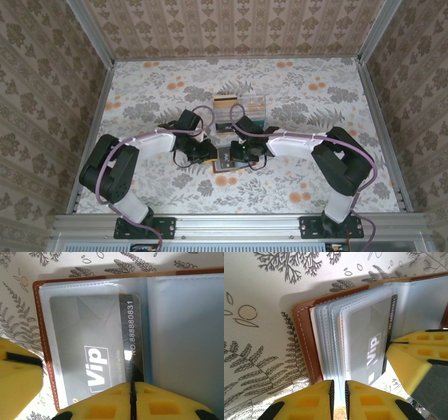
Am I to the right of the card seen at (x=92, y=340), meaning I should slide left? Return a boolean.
True
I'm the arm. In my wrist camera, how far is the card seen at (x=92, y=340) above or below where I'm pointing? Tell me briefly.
I'd say 2 cm up.
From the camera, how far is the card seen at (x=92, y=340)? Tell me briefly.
About 10 cm.
